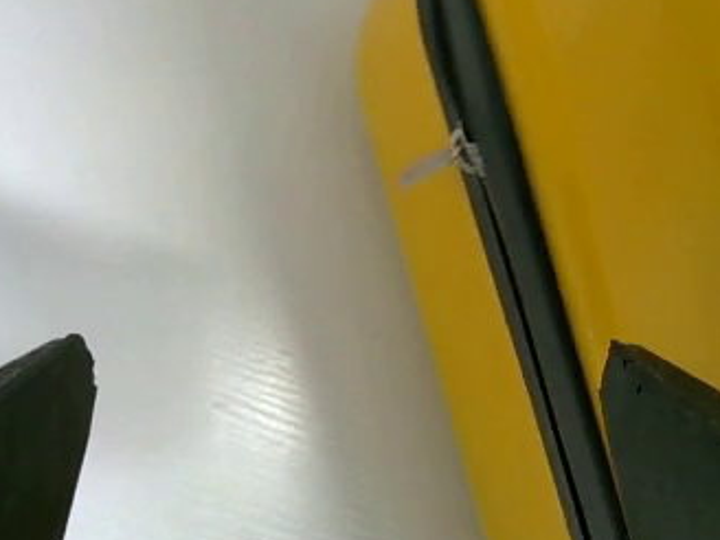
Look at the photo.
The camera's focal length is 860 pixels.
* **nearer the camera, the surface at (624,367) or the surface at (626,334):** The surface at (624,367)
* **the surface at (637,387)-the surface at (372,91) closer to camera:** The surface at (637,387)
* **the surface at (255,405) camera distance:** 32.7 cm
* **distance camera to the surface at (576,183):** 19.0 cm
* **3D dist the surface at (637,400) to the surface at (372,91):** 20.3 cm
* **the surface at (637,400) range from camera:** 12.9 cm
